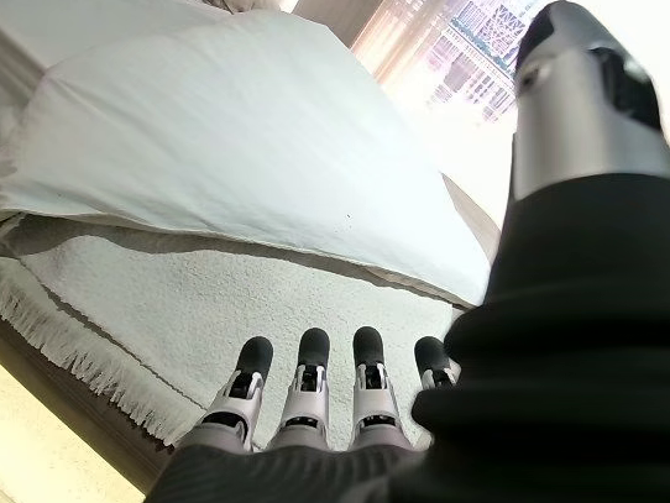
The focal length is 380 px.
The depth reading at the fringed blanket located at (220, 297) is 21.2 inches.
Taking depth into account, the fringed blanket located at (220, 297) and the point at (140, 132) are 9.8 inches apart.
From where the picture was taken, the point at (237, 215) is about 21.5 inches away.
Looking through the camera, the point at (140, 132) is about 20.7 inches away.
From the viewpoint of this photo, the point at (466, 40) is 112.5 inches away.
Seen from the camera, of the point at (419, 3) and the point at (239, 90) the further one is the point at (419, 3).
